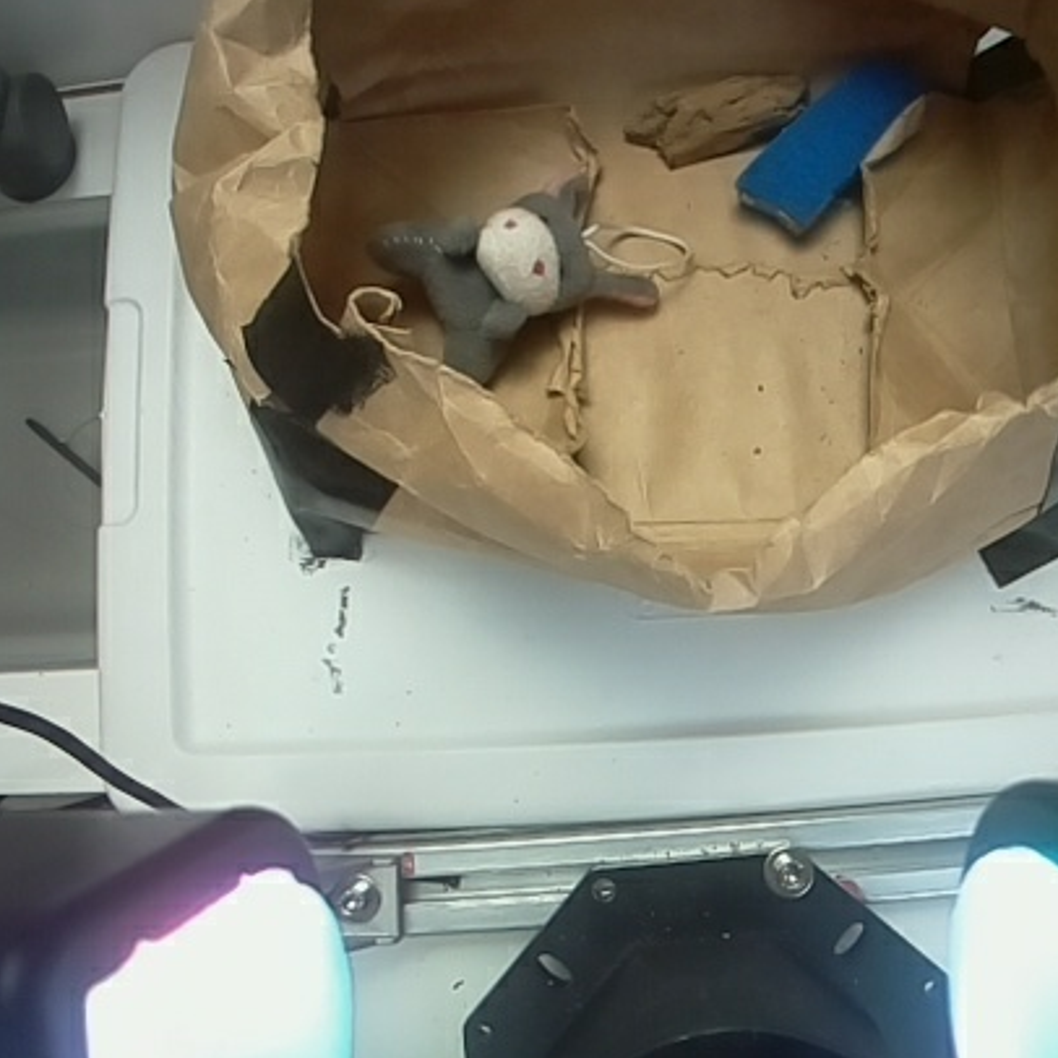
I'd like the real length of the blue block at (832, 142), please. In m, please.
Approx. 0.070 m.
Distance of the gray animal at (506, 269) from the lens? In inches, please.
Approx. 10.2 in.
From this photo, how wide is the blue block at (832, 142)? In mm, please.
Approx. 28 mm.
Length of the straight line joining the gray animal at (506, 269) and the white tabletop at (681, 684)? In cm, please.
Approx. 14.3 cm.
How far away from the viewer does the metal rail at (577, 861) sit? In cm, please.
Approx. 28.0 cm.
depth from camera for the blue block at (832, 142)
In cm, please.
Approx. 28.3 cm.
